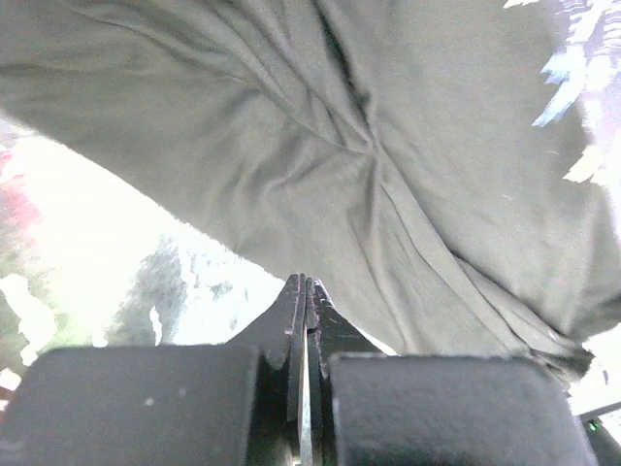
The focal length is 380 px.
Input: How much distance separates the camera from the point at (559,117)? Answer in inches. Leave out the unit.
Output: 9.8
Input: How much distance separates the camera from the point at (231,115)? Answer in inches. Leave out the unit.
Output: 7.5
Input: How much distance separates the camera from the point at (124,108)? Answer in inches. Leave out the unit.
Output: 6.9
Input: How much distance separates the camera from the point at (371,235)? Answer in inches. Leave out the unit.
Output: 10.1
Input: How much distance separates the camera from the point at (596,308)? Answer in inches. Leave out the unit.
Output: 15.6
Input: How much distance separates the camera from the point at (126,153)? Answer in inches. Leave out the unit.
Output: 7.3
